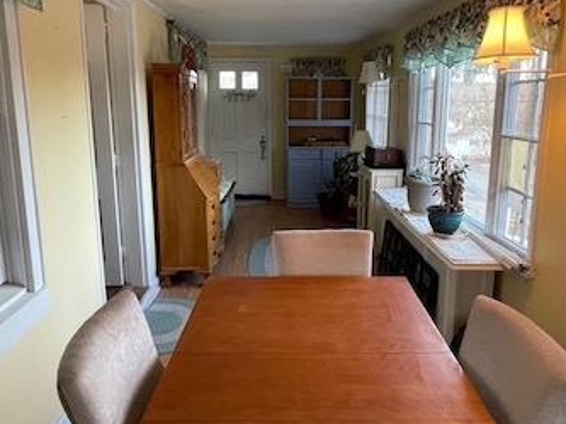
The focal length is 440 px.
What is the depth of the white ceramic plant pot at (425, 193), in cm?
312.9
